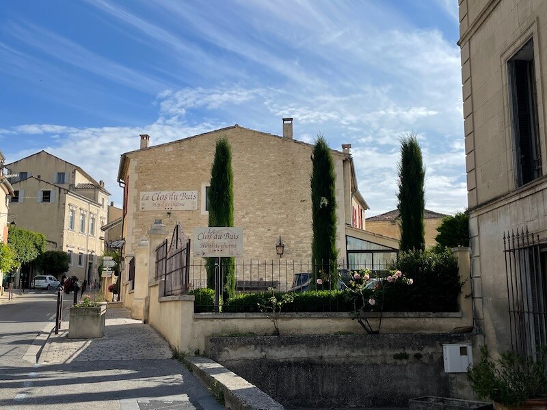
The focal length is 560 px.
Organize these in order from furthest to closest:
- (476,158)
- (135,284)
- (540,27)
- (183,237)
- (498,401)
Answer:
(135,284), (183,237), (476,158), (540,27), (498,401)

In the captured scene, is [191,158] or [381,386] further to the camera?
[191,158]

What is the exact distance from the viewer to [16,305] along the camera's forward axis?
25453 millimetres

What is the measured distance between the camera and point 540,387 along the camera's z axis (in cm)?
623

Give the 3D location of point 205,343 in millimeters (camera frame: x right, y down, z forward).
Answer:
(-1199, 2440, 9867)

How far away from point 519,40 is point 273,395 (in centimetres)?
672

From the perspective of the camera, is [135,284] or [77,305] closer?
[77,305]

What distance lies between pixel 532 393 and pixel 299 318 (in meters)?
4.62

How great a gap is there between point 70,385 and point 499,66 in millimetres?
7807

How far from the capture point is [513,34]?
8.31 metres

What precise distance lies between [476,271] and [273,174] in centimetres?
1515

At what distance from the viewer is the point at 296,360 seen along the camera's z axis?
9.54 m

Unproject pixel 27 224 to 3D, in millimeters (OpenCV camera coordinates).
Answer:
(-22173, 1758, 50500)

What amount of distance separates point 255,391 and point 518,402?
2875mm

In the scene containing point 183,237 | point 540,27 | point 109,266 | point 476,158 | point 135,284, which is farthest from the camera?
point 109,266

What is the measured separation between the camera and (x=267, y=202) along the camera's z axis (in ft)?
78.5

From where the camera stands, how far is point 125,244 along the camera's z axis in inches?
968

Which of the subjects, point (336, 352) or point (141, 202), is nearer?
point (336, 352)

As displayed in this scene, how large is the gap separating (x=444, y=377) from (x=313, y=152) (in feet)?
23.5

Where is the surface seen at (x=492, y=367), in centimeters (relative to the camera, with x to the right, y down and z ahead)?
(286, 212, 731)

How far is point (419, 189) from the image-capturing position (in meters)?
14.3

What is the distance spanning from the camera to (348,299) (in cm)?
1021

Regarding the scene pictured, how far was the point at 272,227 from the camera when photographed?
23.7 metres
